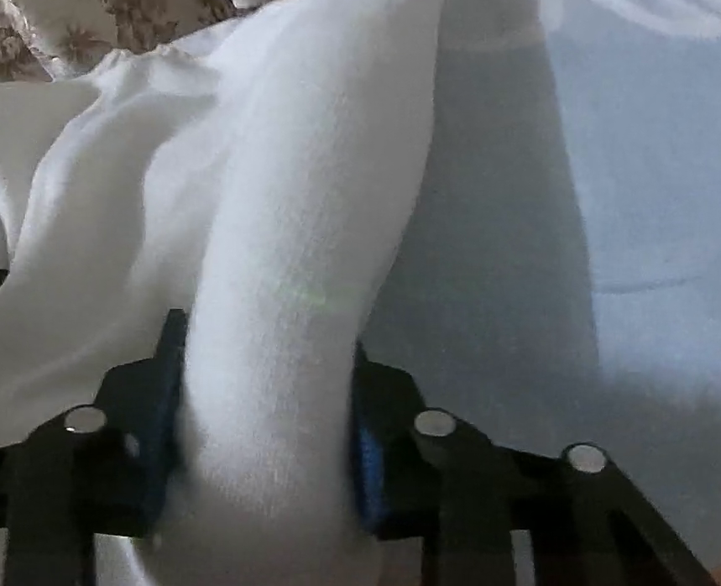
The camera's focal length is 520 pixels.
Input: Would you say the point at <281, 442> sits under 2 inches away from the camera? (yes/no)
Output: No.
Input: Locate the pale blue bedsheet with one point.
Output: <671, 164>
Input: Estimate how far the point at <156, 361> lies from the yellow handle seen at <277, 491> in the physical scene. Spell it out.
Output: Not in frame.
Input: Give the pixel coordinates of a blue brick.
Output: Blue brick not found.
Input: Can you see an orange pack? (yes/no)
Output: No.
